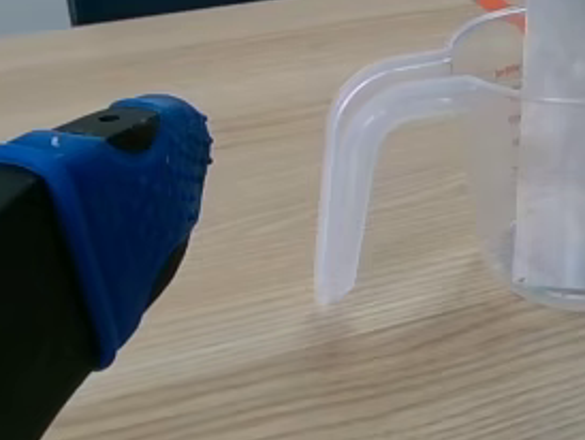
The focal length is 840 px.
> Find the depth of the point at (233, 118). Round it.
0.45 m
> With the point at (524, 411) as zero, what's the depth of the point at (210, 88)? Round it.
0.24 m
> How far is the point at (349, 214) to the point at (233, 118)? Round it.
0.19 m
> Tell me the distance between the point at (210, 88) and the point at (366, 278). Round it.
0.21 m
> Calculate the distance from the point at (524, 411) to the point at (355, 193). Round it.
0.09 m
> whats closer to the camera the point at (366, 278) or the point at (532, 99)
The point at (532, 99)
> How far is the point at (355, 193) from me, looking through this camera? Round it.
0.27 m
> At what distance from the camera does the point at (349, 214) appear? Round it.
0.28 m
